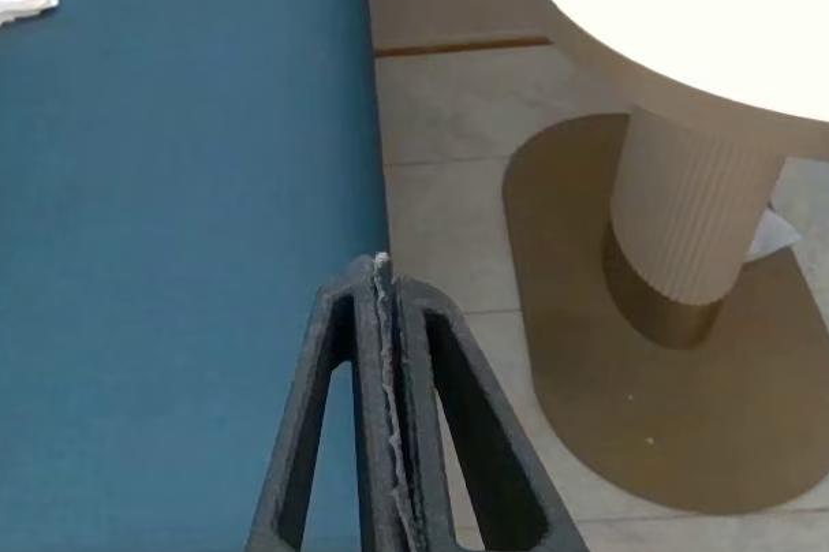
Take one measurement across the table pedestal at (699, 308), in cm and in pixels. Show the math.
True span ≈ 38.4 cm
Edge pixels: (528, 337), (807, 290)
Span in pixels = √((807 - 528)² + (337 - 290)²) = 283 px
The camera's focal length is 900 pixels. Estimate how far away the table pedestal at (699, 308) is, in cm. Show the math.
Depth = focal length × true span / span in pixels = 900 × 38.4 / 283 = 122.1 cm
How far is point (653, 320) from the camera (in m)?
1.155
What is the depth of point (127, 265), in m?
0.724
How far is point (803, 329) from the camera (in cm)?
115.9
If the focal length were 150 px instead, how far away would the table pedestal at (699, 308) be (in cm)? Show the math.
Depth = focal length × true span / span in pixels = 150 × 38.4 / 283 = 20.4 cm
